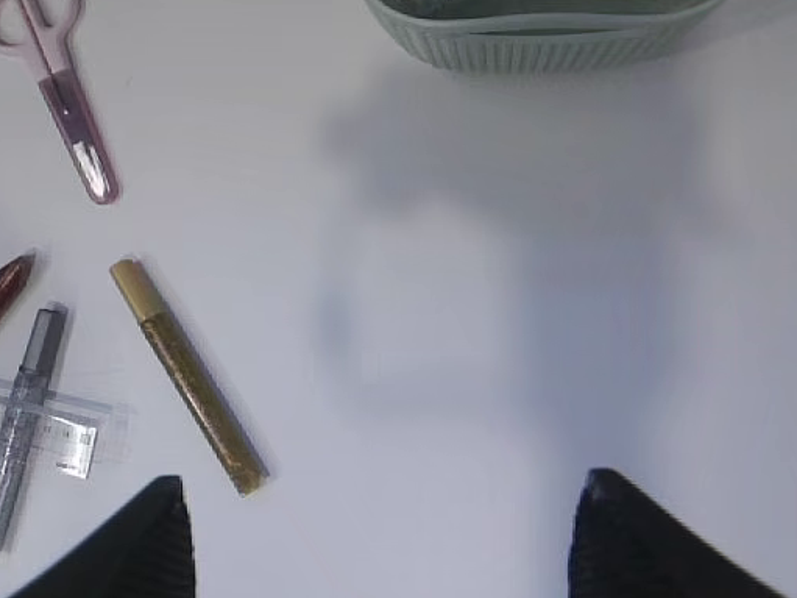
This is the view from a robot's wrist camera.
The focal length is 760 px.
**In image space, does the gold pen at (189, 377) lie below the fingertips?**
No.

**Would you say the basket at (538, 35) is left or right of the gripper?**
right

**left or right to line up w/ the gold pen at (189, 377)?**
left

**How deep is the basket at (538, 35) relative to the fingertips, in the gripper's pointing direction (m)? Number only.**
0.200

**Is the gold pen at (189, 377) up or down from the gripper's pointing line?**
down

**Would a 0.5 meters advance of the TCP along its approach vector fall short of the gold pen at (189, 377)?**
No.

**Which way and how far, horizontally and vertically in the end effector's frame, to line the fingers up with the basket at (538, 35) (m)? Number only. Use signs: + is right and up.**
0.063, 0.056

